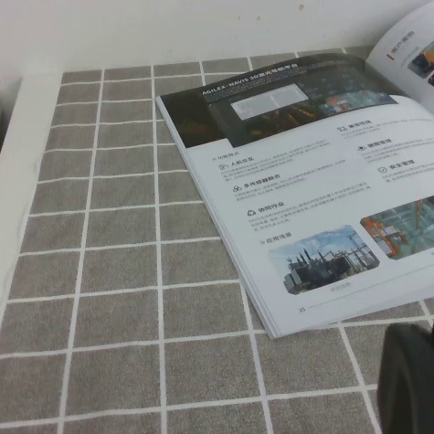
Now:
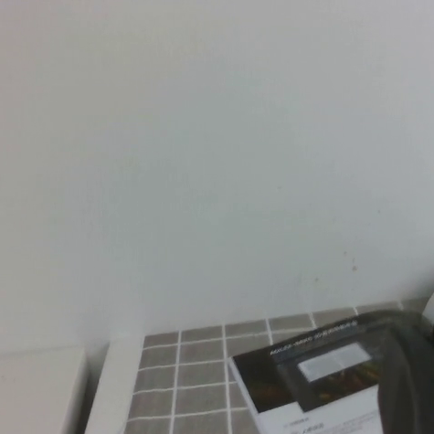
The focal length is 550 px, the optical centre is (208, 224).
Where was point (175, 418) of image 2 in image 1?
[98, 151]
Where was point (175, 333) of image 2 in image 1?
[98, 72]
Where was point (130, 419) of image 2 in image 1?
[47, 151]
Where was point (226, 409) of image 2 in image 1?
[152, 144]
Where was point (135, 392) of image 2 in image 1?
[53, 126]
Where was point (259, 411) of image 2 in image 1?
[186, 146]
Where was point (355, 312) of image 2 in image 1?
[296, 55]
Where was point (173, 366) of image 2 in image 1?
[95, 103]
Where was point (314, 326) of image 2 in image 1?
[251, 69]
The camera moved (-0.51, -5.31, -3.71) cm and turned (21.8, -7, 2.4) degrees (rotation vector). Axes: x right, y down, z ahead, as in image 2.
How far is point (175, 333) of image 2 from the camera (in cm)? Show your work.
Match in image 1: (98, 72)
Lens distortion: small
With the camera's turn undone = (98, 72) rotated by (-21.8, 7, -2.4) degrees = (168, 289)
Disparity in y = 289 - 333 = -44 px
Pixels from centre = 289 - 224 = 65 px
Depth = (focal length · move down - pixels from centre · move ahead) / disparity = (550 · (-5.31) - 65 · (-3.71)) / (-44) = (-2920.5 - (-241.15)) / (-44) = -2679.35 / (-44) = 60.9 cm
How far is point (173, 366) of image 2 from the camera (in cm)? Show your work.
Match in image 1: (95, 103)
Lens distortion: small
With the camera's turn undone = (95, 103) rotated by (-21.8, 7, -2.4) degrees = (165, 319)
Disparity in y = 319 - 366 = -47 px
Pixels from centre = 319 - 224 = 95 px
Depth = (focal length · move down - pixels from centre · move ahead) / disparity = (550 · (-5.31) - 95 · (-3.71)) / (-47) = (-2920.5 - (-352.45)) / (-47) = -2568.05 / (-47) = 54.6 cm
